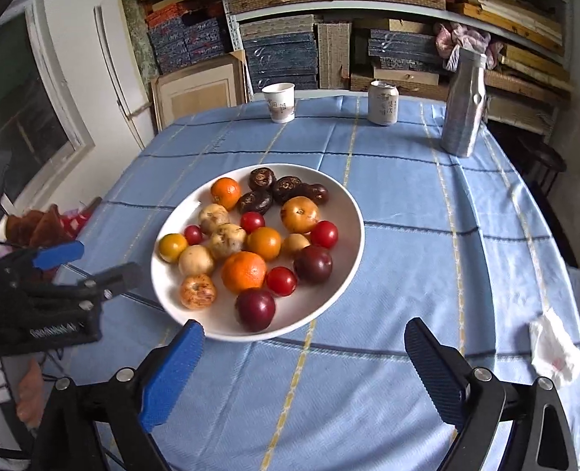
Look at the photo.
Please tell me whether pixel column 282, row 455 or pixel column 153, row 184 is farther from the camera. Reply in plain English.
It's pixel column 153, row 184.

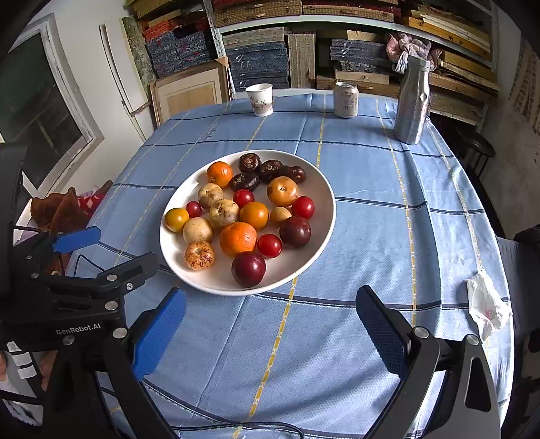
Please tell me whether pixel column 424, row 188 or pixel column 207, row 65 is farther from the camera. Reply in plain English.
It's pixel column 207, row 65.

